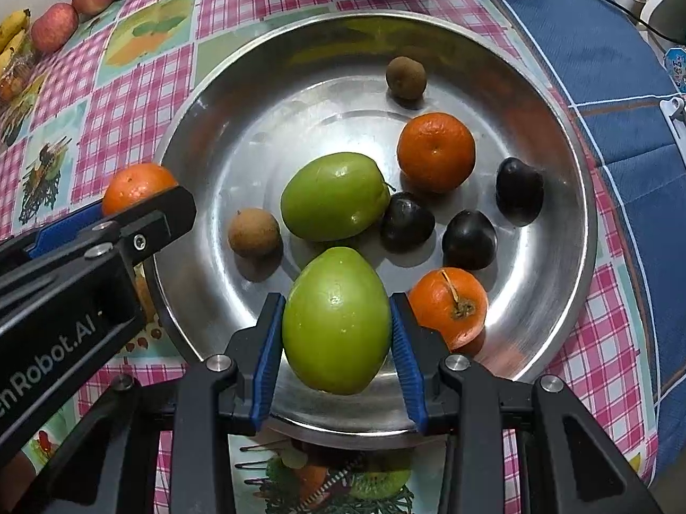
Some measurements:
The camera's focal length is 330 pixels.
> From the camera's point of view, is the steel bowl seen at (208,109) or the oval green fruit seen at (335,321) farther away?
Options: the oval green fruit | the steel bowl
the steel bowl
